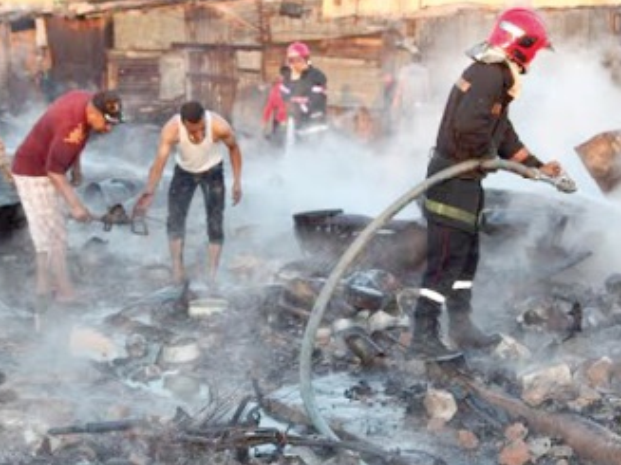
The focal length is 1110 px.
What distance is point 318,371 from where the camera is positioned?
6.56 metres

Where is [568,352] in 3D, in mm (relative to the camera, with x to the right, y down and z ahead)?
(1580, 732, 6774)

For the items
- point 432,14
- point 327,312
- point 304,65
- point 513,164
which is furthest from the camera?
point 432,14

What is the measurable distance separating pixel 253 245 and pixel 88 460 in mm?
4985

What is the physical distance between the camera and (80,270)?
8.83 meters

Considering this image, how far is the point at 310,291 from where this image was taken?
295 inches

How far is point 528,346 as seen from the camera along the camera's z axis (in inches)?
272

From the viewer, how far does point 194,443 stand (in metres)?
4.60

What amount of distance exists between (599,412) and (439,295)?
1.20 meters

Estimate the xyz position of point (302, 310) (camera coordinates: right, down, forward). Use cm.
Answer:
(-5, 52, 738)

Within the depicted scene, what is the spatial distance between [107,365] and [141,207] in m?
1.39

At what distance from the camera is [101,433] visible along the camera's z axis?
5027 millimetres

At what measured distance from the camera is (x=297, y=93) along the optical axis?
12.3 m

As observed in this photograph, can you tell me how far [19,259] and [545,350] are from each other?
444 cm

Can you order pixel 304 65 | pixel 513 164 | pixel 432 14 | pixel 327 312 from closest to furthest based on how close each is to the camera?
1. pixel 513 164
2. pixel 327 312
3. pixel 304 65
4. pixel 432 14

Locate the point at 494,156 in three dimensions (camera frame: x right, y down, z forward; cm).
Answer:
(101, -42, 613)

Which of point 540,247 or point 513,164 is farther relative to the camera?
point 540,247

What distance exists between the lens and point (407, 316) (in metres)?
7.33

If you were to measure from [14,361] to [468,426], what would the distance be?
2882 mm

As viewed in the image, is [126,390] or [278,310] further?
[278,310]

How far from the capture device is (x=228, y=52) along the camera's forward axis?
62.2 ft

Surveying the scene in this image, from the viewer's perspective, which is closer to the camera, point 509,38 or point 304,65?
point 509,38

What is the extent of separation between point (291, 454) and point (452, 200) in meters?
1.93
